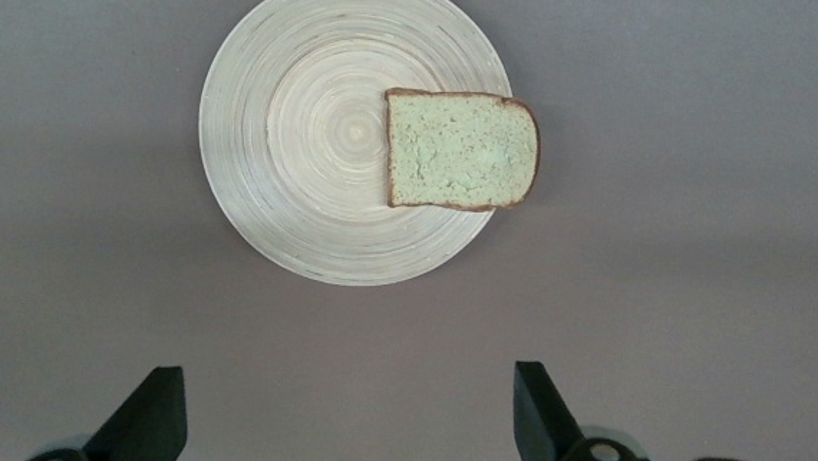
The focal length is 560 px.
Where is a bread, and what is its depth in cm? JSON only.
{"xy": [464, 147], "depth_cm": 51.5}
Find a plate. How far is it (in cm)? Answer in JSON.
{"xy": [292, 114], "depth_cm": 55.3}
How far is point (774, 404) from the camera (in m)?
0.612
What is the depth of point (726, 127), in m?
0.554
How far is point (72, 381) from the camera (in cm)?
62.3
